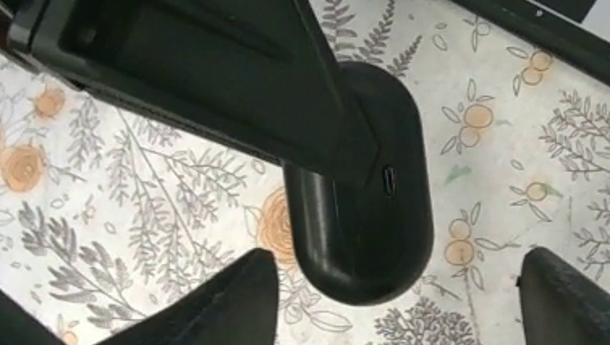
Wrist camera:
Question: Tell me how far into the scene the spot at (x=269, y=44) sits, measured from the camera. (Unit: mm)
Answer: 173 mm from the camera.

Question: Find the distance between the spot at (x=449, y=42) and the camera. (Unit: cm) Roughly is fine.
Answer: Roughly 32 cm from the viewpoint.

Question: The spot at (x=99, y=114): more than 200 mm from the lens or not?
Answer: Yes

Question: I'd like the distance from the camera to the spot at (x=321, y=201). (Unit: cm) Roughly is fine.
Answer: Depth: 18 cm.

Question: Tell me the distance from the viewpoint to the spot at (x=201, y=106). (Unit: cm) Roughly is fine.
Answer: 17 cm.

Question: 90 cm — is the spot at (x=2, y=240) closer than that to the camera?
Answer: Yes

